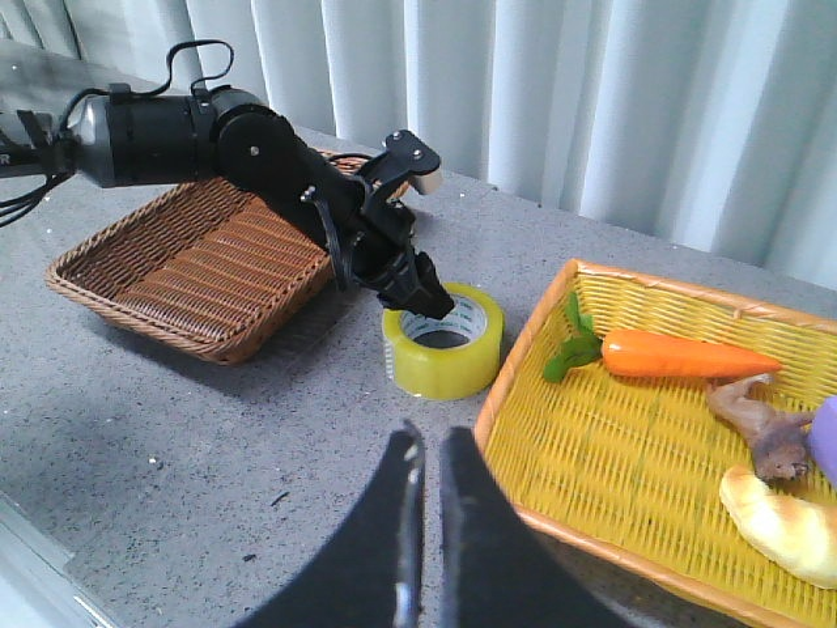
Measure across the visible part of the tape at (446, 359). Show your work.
Physical size: about 10.2 cm
Edge pixels: (385, 341), (500, 341)
Apparent size = 500 - 385 = 115 px
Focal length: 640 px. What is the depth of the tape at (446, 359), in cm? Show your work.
Distance from the camera = focal length * physical size / apparent size = 640 * 10.2 / 115 = 56.8 cm
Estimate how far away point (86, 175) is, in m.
0.403
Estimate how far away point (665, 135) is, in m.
0.729
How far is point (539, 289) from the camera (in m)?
0.685
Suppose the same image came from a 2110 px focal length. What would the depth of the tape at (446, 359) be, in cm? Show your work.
Distance from the camera = focal length * physical size / apparent size = 2110 * 10.2 / 115 = 187.1 cm
